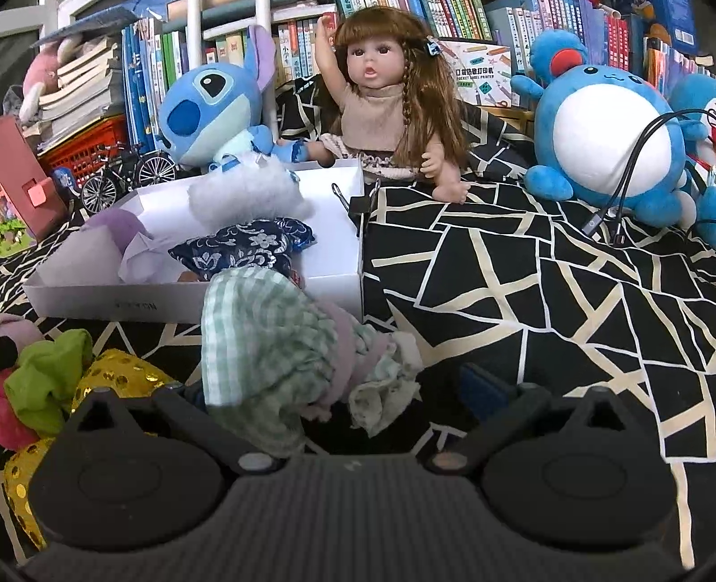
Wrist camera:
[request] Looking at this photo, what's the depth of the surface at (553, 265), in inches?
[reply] 8.9 inches.
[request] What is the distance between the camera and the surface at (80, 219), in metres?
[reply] 0.414 metres.
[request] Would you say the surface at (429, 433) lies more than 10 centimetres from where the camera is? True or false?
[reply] True.
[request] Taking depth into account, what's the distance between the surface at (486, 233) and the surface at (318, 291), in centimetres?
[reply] 17.0 centimetres.
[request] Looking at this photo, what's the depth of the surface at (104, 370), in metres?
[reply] 0.116 metres.
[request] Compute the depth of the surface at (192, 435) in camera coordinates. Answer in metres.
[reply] 0.067 metres.
